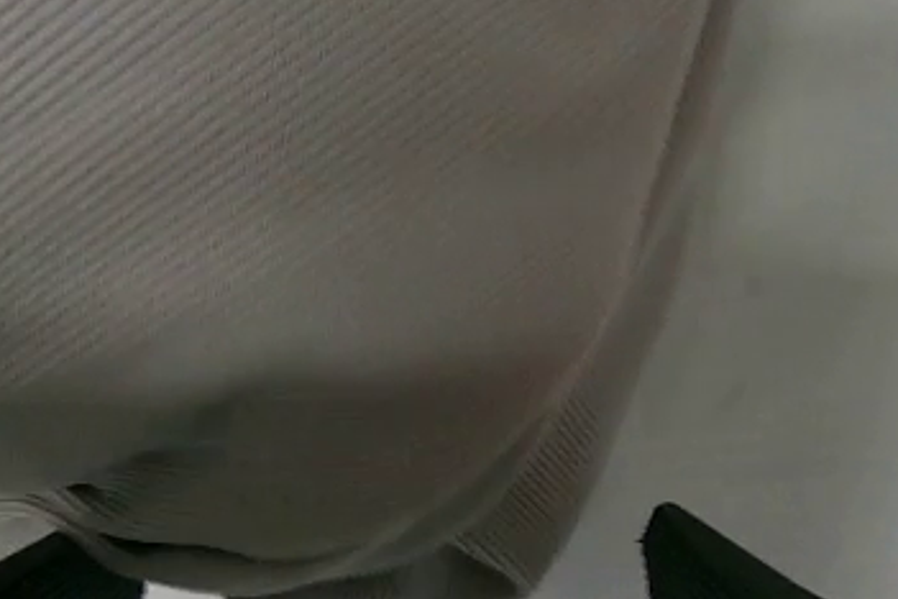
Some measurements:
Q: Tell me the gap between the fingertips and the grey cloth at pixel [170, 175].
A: 0.07 m
